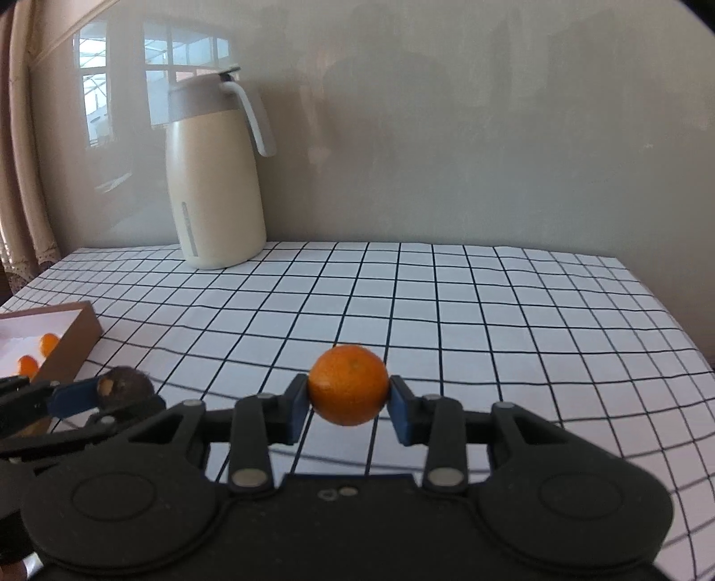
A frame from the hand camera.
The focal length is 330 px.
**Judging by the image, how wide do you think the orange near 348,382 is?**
3.2 cm

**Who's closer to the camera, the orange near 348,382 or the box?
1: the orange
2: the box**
1: the orange

